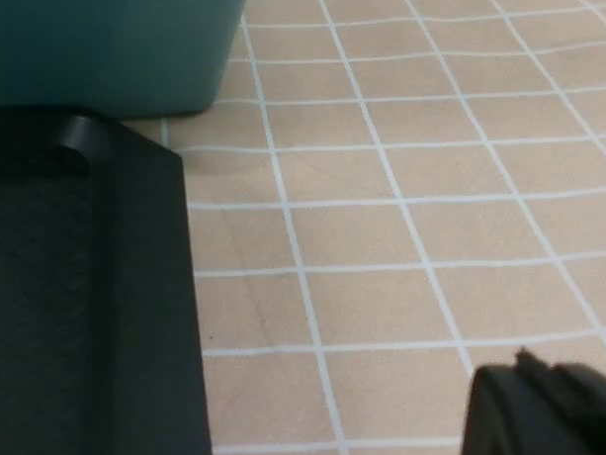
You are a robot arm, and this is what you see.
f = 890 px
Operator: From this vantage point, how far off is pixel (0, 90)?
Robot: Around 37.6 centimetres.
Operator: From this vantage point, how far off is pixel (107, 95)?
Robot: Around 39.1 centimetres.
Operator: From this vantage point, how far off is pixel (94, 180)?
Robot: Around 36.4 centimetres.
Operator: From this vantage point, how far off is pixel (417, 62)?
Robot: Around 46.8 centimetres.
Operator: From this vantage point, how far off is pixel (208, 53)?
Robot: Around 38.5 centimetres.
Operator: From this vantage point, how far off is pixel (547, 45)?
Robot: Around 49.3 centimetres.
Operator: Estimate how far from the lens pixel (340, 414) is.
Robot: Around 29.0 centimetres.
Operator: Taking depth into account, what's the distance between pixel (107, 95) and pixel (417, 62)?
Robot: Around 16.6 centimetres.
